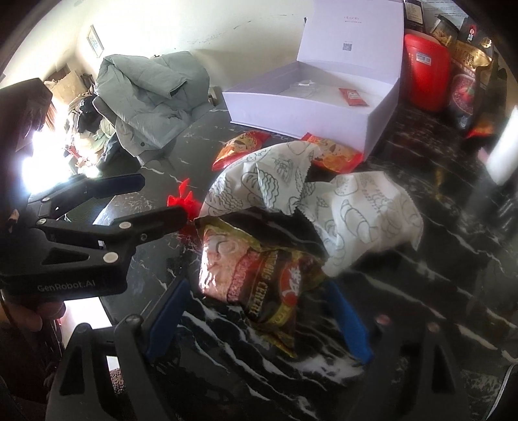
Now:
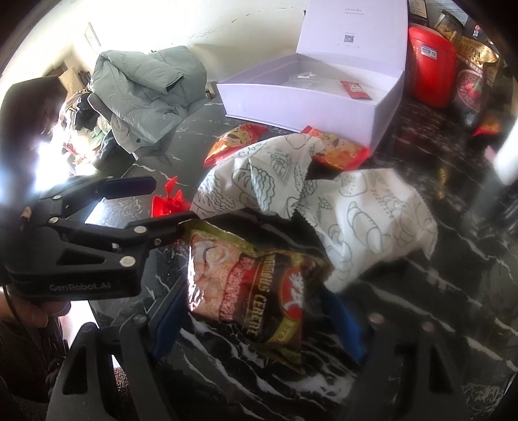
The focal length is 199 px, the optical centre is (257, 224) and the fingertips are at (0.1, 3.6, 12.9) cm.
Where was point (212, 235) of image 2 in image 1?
[224, 230]
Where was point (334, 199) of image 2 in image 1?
[330, 199]
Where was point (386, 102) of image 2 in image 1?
[381, 109]
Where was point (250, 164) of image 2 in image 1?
[257, 168]
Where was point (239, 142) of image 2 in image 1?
[245, 148]
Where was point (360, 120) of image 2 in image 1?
[355, 127]
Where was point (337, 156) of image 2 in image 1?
[334, 160]
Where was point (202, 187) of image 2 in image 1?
[214, 188]
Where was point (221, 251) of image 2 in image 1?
[231, 244]
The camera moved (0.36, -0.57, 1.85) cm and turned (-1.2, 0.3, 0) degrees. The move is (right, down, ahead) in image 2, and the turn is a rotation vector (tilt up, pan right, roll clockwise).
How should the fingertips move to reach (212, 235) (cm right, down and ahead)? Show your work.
In image 1: (224, 230)
Lens distortion: small
With the camera's turn undone = (224, 230) rotated by (1.2, -0.3, 0) degrees = (223, 226)
Shift in x = 223 - 212 = 11 px
Pixels from centre = 223 - 257 = -34 px
Depth = (focal length * move right - pixels from centre * move ahead) / shift = (199 * 0.36 - (-34) * 1.85) / 11 = (71.64 - (-62.9)) / 11 = 134.54 / 11 = 12.2 cm
Right of the camera = (x - centre x) * depth / focal length = (212 - 257) * 12.2 / 199 = -2.8 cm
Down from the camera = (y - centre y) * depth / focal length = (235 - 224) * 12.2 / 199 = 0.7 cm
Offset = (right, down, depth) - fingertips = (-2.8, 0.7, 12.2) - (0.1, 3.6, 12.9) = (-2.9, -2.9, -0.7) cm
Between the fingers? no
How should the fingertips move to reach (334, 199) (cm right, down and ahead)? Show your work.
In image 1: (330, 199)
Lens distortion: small
With the camera's turn undone = (330, 199) rotated by (1.2, -0.3, 0) degrees = (329, 195)
Shift in x = 329 - 334 = -5 px, too small to triangulate
Estimated depth ~ 11.4 cm
Right of the camera ~ 4.7 cm
Down from the camera ~ -1.5 cm
Offset = (right, down, depth) - fingertips = (4.7, -1.5, 11.4) - (0.1, 3.6, 12.9) = (4.6, -5.1, -1.5) cm
Between the fingers? no
